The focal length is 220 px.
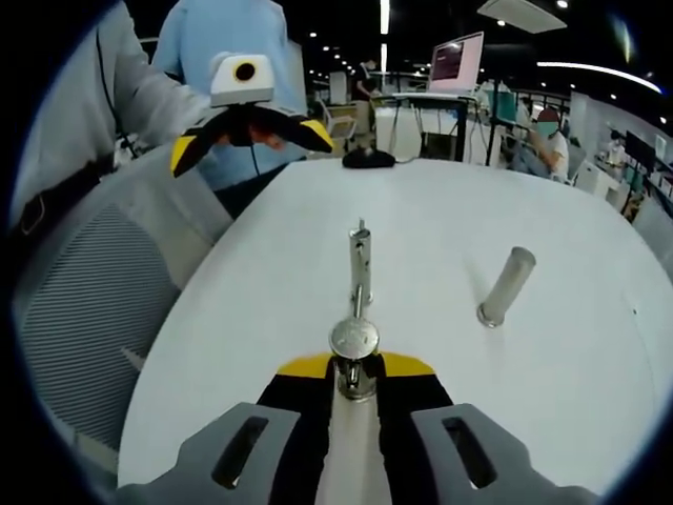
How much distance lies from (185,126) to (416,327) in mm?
371

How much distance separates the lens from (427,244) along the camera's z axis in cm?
22.8

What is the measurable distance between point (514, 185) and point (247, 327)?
53.6cm

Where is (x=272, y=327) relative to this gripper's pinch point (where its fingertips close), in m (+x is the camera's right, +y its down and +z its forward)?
(-0.062, -0.007, 0.035)

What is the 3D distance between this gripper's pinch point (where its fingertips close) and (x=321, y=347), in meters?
0.031

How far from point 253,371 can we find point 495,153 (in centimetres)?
218.4

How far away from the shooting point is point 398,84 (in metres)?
3.748

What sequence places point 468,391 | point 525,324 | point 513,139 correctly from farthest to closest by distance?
point 513,139 → point 525,324 → point 468,391

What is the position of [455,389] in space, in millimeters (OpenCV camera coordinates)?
(70, 86, 113)

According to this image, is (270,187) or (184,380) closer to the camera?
(184,380)

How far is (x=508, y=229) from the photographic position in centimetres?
24.3

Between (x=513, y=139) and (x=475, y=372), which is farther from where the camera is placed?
(x=513, y=139)

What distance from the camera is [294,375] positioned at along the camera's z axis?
0.269ft

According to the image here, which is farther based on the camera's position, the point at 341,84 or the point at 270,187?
the point at 341,84

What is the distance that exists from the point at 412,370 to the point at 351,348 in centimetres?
3.0

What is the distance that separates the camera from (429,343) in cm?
14.2

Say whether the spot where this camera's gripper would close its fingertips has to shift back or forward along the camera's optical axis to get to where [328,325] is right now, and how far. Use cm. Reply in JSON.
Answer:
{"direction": "forward", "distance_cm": 3.5}

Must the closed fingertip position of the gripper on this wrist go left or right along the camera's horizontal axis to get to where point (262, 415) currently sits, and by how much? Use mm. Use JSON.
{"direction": "left", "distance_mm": 30}

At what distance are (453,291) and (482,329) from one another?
0.142ft

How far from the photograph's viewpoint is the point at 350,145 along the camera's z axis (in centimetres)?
292.4

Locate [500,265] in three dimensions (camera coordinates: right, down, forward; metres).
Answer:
(0.160, 0.009, 0.194)

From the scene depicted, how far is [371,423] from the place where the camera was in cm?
10.3

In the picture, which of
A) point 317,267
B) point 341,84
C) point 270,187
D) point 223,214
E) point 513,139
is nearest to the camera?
point 317,267

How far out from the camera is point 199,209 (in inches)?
9.85

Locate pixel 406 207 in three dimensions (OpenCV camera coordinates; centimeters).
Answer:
(8.0, -6.6, 29.1)

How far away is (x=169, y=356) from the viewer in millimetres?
131

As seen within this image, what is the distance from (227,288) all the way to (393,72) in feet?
18.002
